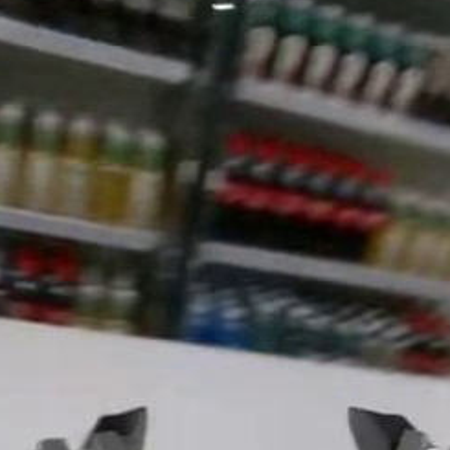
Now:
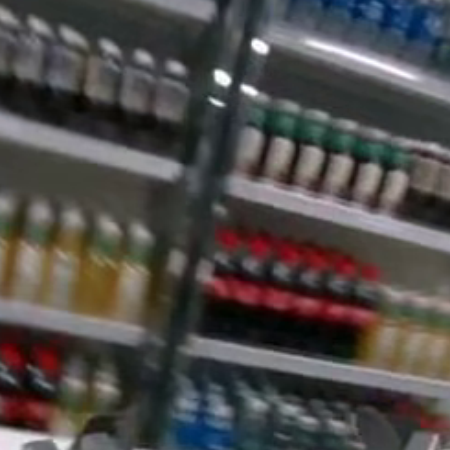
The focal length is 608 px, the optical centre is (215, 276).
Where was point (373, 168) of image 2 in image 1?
[386, 67]
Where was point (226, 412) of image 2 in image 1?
[239, 314]
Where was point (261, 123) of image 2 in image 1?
[272, 22]
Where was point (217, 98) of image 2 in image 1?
[227, 0]
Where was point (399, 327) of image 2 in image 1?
[407, 230]
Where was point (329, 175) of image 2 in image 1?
[341, 75]
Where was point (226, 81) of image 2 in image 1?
out of view
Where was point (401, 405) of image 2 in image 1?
[408, 306]
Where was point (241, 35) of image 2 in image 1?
out of view
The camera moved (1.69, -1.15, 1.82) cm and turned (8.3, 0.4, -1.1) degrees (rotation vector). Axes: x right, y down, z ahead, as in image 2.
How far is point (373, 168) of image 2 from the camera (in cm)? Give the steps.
Match in image 1: (386, 67)
Lens distortion: small
Without the rotation = (386, 67) rotated by (-8.3, -0.4, 1.1) degrees = (378, 165)
Disparity in x = 378 − 373 = 5 px, too small to triangulate
Estimated depth ≈ 139.7 cm
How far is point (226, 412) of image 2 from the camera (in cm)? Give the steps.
Match in image 1: (239, 314)
Lens distortion: small
Without the rotation = (239, 314) rotated by (-8.3, -0.4, 1.1) degrees = (234, 404)
Disparity in x = 234 − 226 = 8 px, too small to triangulate
Estimated depth ≈ 138.7 cm
